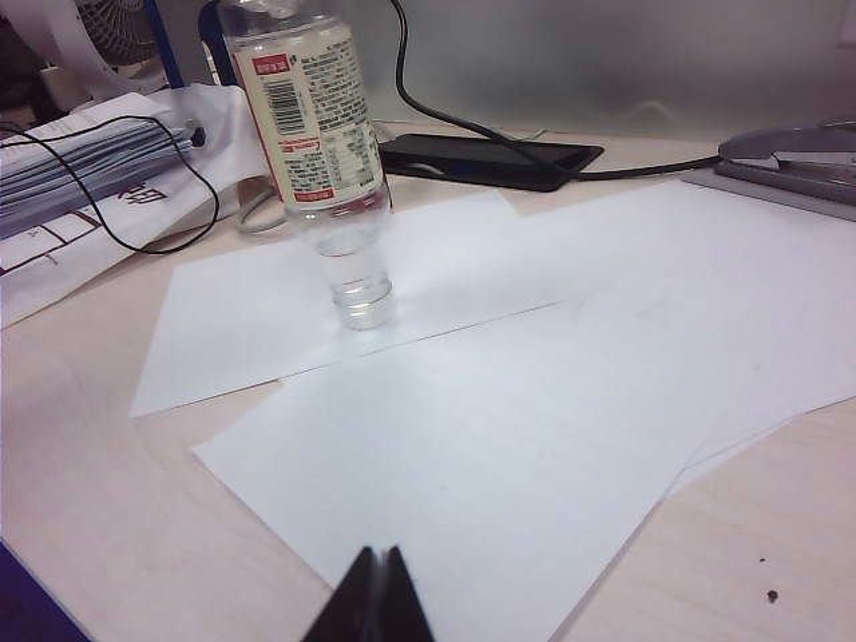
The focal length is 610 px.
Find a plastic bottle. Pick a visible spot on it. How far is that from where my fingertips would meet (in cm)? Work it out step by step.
Where the fingertips would meet: pixel (378, 555), depth ≈ 9.6 cm
Plastic bottle: pixel (289, 46), depth ≈ 30.3 cm
Ahead = object depth − fingertip depth = 30.3 − 9.6 = 20.7 cm
Right of the fingertips ≈ -6.3 cm
Down from the fingertips ≈ -17.2 cm
Distance = √(ahead² + right² + down²) = √(20.7² + (-6.3)² + (-17.2)²) = 27.6 cm
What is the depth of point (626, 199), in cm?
50.6
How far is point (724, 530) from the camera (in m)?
0.244
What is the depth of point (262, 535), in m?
0.278
